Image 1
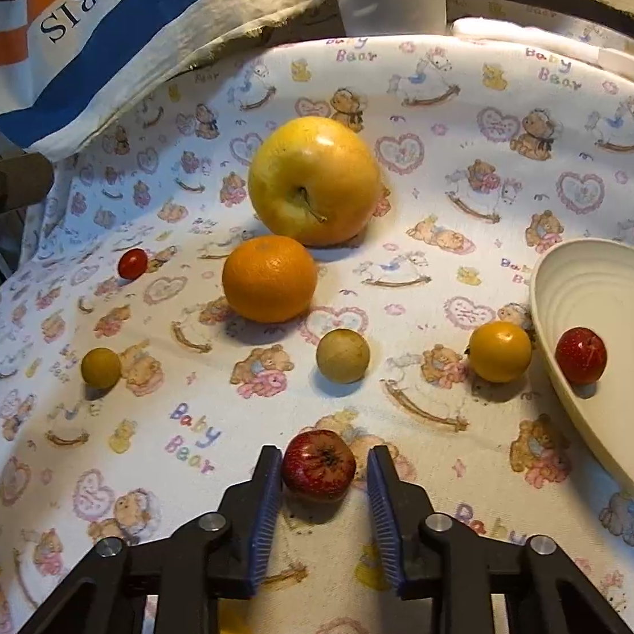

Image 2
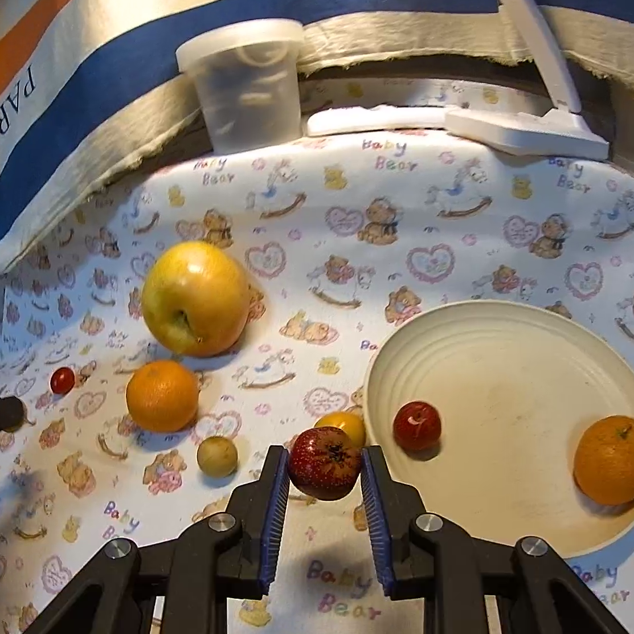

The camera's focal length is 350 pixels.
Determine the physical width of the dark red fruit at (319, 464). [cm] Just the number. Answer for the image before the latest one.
2.5
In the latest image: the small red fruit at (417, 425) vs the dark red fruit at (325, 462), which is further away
small red fruit
